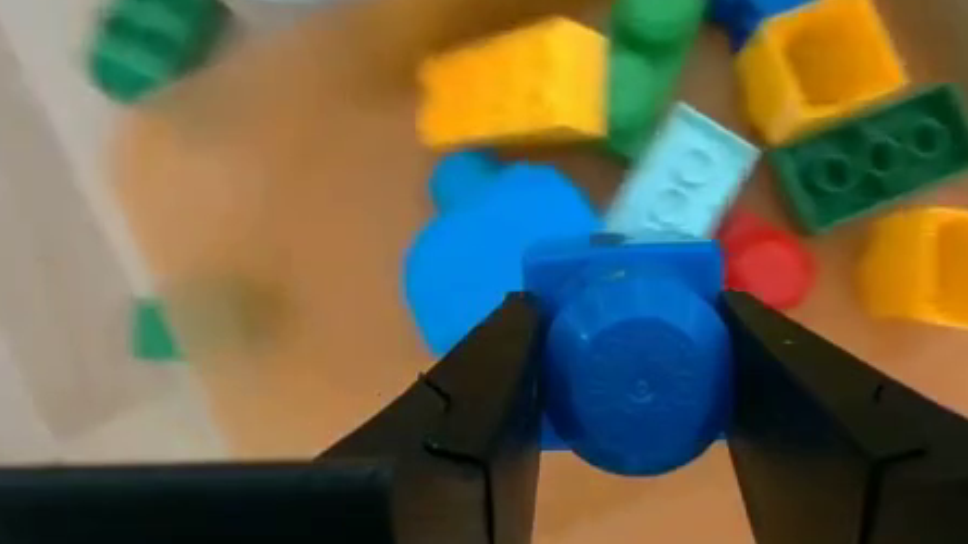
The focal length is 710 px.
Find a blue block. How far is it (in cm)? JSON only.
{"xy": [631, 375], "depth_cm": 9.2}
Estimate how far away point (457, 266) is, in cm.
21.4
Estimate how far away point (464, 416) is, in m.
0.066
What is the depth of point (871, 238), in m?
0.231
